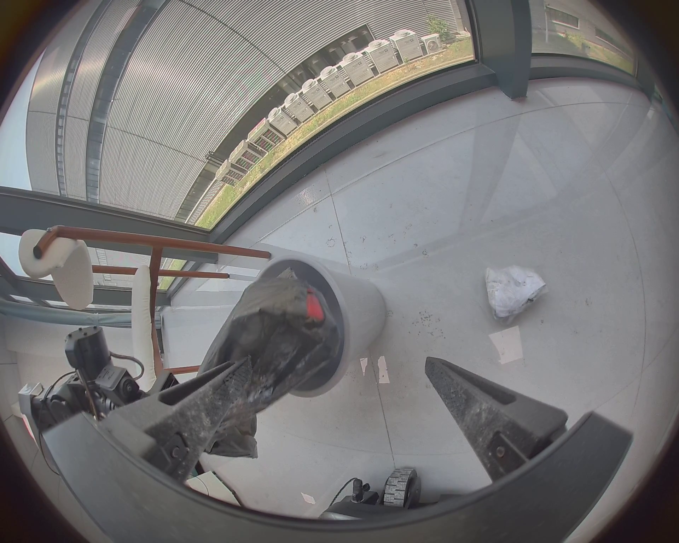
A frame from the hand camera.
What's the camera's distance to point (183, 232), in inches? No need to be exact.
31 inches

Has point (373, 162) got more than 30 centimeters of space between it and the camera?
Yep

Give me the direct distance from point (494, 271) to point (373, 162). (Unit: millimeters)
427 millimeters

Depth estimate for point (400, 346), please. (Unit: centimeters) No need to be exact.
41 centimeters

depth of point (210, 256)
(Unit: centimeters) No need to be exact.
91 centimeters

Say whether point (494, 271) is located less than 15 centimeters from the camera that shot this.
Nope

